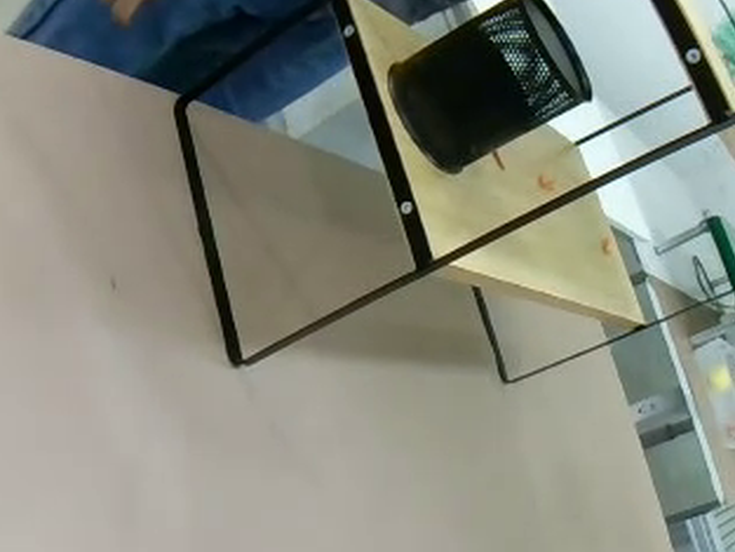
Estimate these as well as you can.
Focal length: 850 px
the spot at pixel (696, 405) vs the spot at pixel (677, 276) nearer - The spot at pixel (696, 405)
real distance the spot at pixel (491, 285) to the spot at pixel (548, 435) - 477 mm
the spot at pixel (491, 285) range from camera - 564 mm
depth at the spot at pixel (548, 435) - 983 mm
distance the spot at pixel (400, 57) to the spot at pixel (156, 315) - 243 mm
